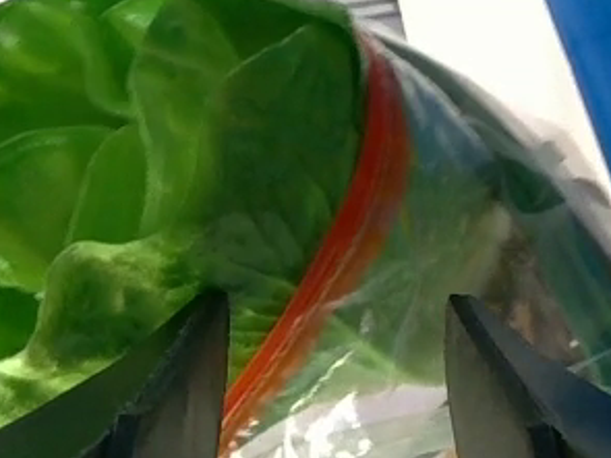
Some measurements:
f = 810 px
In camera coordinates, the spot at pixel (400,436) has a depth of 17.3 cm.
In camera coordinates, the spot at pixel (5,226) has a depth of 15.4 cm.
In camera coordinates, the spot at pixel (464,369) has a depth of 12.8 cm.
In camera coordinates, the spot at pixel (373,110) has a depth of 14.9 cm.
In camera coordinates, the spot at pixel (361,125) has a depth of 14.9 cm.
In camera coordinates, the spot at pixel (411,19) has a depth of 95.8 cm.
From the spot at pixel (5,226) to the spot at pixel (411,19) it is 86.2 cm.
